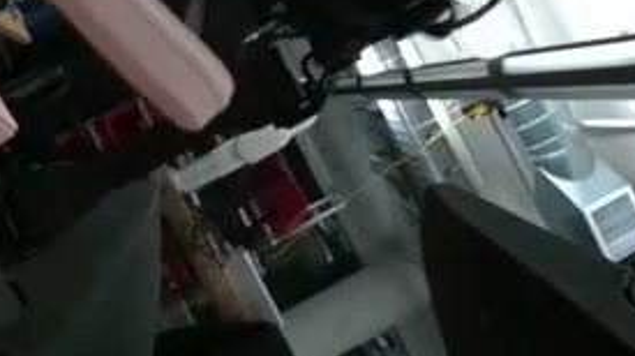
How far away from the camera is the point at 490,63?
314.0cm

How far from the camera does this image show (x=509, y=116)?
13.559ft

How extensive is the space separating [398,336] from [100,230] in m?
5.109

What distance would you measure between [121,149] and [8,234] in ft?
0.485

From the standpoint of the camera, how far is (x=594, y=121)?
13.390 ft

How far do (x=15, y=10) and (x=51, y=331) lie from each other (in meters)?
2.517

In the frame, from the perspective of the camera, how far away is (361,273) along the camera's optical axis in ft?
16.565

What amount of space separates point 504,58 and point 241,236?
4.126 feet

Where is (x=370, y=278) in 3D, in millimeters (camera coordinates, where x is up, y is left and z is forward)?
(-643, -327, 5055)

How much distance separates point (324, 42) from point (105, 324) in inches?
16.08

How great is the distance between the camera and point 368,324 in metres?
5.022

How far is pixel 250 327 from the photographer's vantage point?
97.44 inches

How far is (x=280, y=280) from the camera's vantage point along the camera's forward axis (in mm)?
4941

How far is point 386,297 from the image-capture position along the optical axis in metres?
5.062

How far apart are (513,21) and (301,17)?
12.897 ft

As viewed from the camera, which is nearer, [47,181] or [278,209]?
[47,181]

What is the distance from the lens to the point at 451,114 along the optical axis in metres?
4.569

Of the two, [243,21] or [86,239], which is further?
[243,21]

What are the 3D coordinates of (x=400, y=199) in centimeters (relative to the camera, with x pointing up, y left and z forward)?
(-13.5, -53.4, 511.9)

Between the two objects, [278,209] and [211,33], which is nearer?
[211,33]

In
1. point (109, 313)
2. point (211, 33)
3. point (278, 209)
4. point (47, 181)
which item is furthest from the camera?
point (278, 209)

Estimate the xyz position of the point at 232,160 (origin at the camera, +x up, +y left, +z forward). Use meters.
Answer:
(0.061, 0.300, 2.587)

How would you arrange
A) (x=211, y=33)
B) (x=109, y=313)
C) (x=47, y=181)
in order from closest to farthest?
(x=109, y=313) < (x=211, y=33) < (x=47, y=181)
